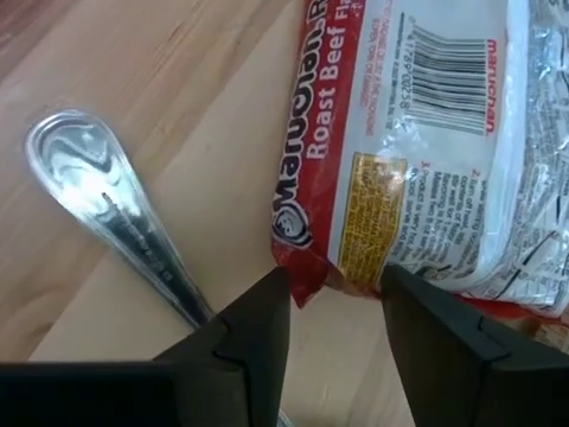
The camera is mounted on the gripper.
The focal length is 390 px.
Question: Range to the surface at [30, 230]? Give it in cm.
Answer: 10 centimetres.

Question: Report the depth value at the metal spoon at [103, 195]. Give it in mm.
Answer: 104 millimetres.

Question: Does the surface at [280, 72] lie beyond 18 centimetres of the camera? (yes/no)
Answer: No.

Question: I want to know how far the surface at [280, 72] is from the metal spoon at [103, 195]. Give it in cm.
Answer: 7 centimetres.

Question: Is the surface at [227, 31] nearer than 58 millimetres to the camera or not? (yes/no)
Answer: No.

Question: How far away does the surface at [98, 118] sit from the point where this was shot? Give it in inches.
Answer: 4 inches.

